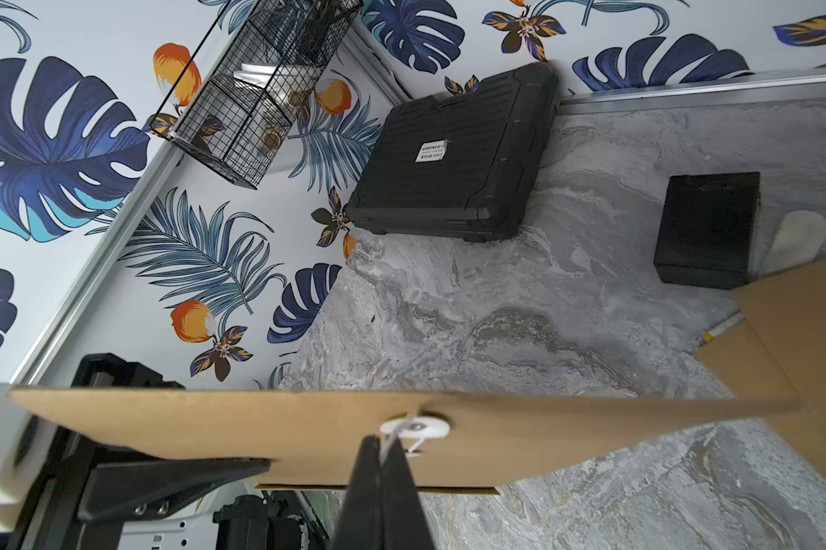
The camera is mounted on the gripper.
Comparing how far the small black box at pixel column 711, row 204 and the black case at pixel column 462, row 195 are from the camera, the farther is the black case.
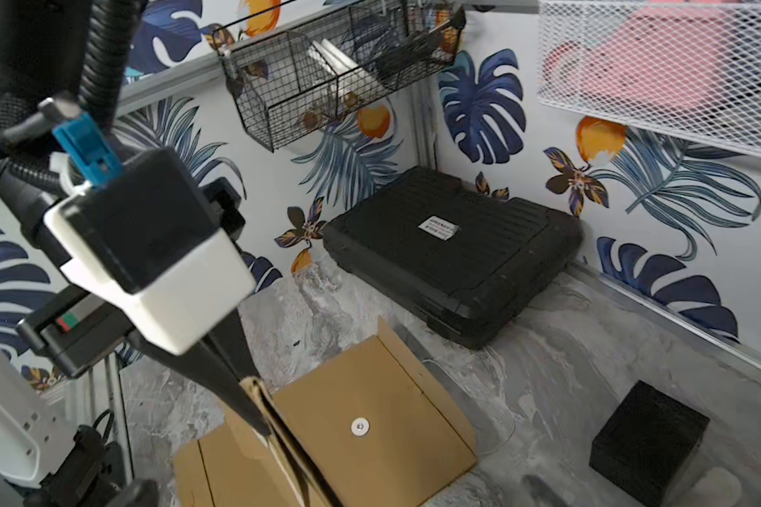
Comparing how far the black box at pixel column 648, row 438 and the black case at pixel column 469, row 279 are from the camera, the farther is the black case.
